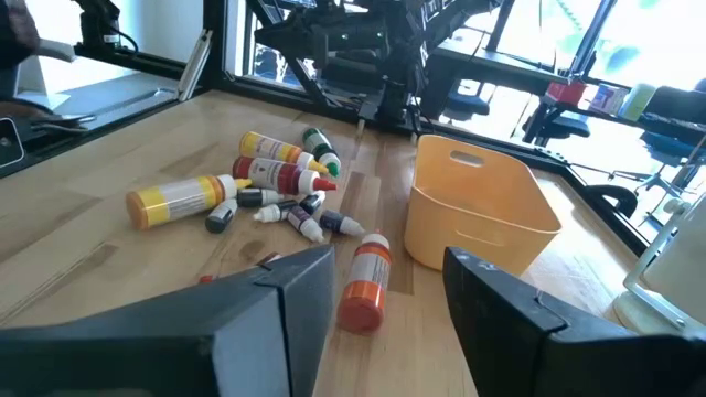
Q: From where this photo was taken, how far away is the spot at (430,362) in inches? No need to be exact. Just the number.
A: 10
Q: distance the spot at (435,93) and the spot at (598,161)
Report lengths in inches. No need to be exact. Just the number.
A: 109
Q: Who's farther from the camera here, the spot at (580,191) or the spot at (641,28)?
A: spot at (641,28)
